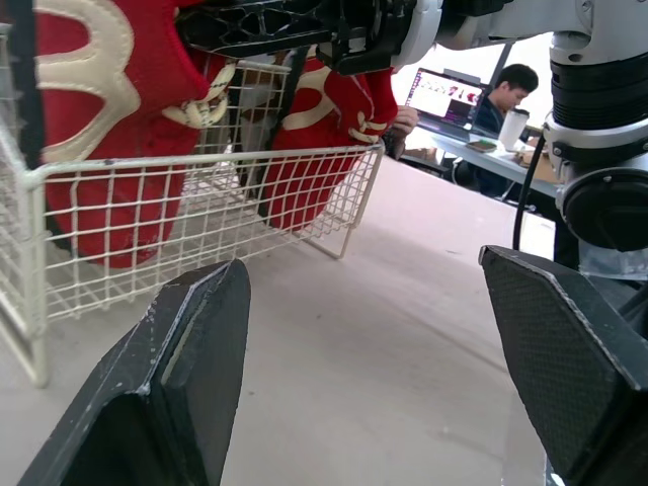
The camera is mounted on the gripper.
### Where along the depth axis is point (x=347, y=367), counting from the camera? Measure in mm. A rough figure will do. Return JSON.
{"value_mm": 266}

### Tell me the distance between point (x=167, y=329) and point (x=341, y=56). Measure in mm. A rough figure will do. Return JSON.
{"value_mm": 172}

### Find the depth of point (x=324, y=278). Measure in mm. A rough figure will do. Return JSON.
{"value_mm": 363}

### Which object, point (x=567, y=440) or point (x=351, y=318), has more distance to the camera? Return JSON.
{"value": "point (x=351, y=318)"}

### Point (x=341, y=56) or point (x=546, y=326): which one is farther away from the camera? Return JSON.
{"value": "point (x=341, y=56)"}

### Estimate depth: point (x=167, y=329). Measure in mm. A rough figure will do. Return JSON.
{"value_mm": 64}

